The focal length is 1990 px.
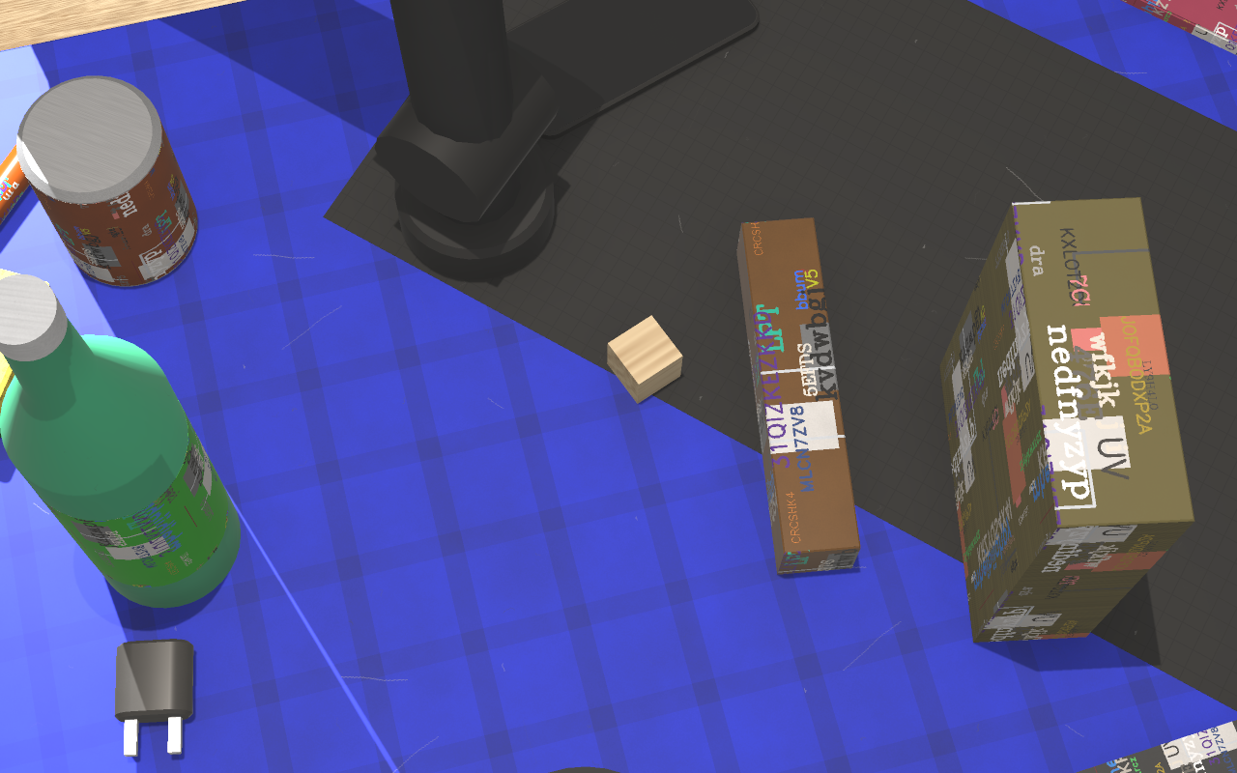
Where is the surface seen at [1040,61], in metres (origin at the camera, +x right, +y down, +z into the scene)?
(0.247, -0.191, 1.168)

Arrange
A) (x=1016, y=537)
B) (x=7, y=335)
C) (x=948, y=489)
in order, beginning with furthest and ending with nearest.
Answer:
(x=948, y=489) → (x=1016, y=537) → (x=7, y=335)

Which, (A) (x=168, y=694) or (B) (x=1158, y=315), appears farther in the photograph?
(A) (x=168, y=694)

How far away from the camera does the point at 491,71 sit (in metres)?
0.951

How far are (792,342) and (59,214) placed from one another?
0.388 m

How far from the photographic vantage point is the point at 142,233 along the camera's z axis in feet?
3.454

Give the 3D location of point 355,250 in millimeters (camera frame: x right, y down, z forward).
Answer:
(-148, -76, 1116)

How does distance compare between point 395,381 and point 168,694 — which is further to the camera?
point 395,381

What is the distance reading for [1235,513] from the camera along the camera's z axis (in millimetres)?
1067

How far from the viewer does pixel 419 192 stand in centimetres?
104.5

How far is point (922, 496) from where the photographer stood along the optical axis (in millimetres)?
1068

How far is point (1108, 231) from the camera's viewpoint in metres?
0.904

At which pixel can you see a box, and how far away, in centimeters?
(796, 397), 104.6 centimeters

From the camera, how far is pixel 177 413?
0.892m

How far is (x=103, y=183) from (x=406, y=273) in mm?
181

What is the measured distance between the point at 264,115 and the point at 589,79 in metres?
0.189

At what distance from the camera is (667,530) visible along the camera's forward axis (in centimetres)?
105.9

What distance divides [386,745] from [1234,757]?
1.413 ft

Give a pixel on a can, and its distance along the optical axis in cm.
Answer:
(108, 180), 100.7 cm
